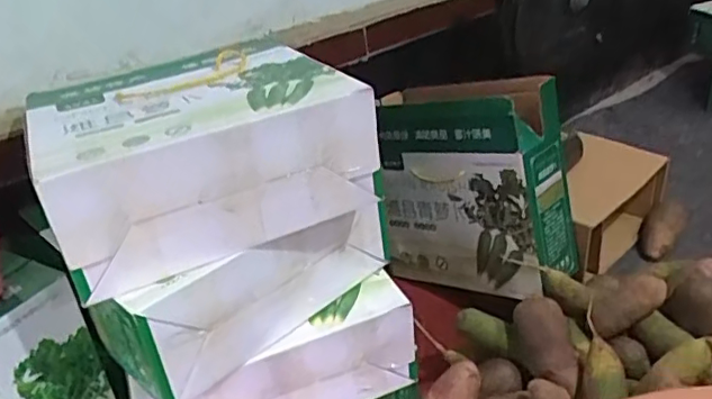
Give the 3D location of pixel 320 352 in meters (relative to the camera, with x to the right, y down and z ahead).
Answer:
(-0.045, 0.190, 0.785)

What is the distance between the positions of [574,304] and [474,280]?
202 mm

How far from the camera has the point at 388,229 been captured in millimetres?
1299

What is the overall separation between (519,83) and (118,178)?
72.0cm

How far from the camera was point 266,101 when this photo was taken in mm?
697

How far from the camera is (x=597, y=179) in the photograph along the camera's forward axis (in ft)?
4.357

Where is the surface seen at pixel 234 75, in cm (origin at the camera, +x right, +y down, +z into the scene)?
(-15.8, -16.1, 82.3)

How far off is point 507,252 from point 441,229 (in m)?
0.148

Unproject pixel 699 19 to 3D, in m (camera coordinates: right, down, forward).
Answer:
(0.922, -0.484, 1.697)

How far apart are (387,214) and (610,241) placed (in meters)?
0.557

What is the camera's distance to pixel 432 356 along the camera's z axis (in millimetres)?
1095

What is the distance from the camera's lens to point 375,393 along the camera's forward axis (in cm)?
85.4

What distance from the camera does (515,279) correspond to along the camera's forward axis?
1.091 metres

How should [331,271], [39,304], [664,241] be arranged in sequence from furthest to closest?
[664,241]
[331,271]
[39,304]

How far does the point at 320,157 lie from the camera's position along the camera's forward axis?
0.696 meters

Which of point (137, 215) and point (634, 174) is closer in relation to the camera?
point (137, 215)

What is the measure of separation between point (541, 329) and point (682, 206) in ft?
1.814

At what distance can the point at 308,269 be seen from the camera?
2.609ft

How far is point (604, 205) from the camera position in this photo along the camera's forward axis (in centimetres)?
136.1

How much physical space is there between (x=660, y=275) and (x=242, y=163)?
0.792 meters

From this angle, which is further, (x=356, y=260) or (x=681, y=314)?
(x=681, y=314)

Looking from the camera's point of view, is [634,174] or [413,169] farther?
[634,174]

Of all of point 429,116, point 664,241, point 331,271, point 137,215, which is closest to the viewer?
point 137,215
